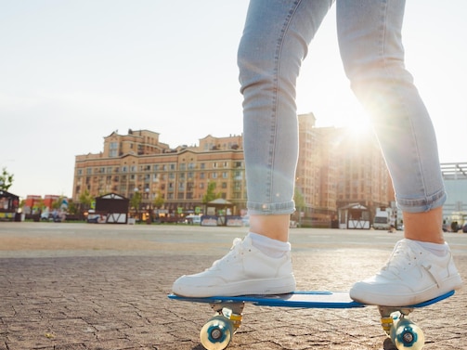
Planning a pinch grasp on the white sneaker at [239, 275]: how wide is it?
A. 217 millimetres
B. 109 millimetres

B. 109 millimetres

how long is the skateboard actually, not in the image
A. 141 millimetres
B. 274 millimetres
C. 532 millimetres
D. 73 millimetres

C. 532 millimetres

